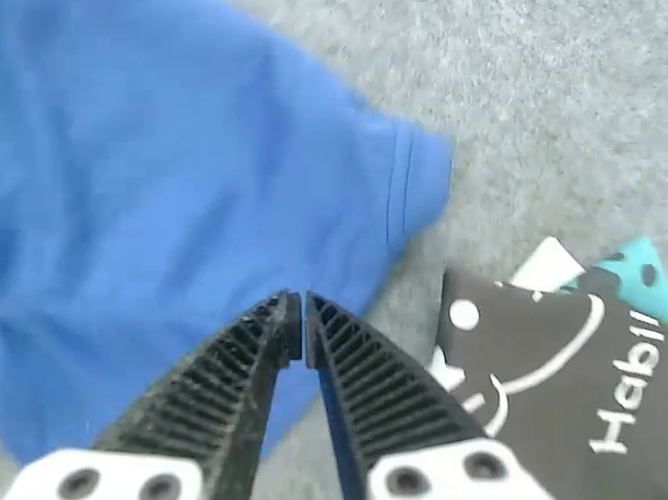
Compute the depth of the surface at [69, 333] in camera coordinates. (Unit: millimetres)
About 203 mm.
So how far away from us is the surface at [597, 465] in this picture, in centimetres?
About 20.7 cm.
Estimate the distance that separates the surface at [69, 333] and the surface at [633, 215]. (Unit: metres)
About 0.276 m.
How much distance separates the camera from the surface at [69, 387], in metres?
About 0.204 m.
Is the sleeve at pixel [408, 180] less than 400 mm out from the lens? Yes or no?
Yes.
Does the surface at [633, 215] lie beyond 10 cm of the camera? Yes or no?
Yes.
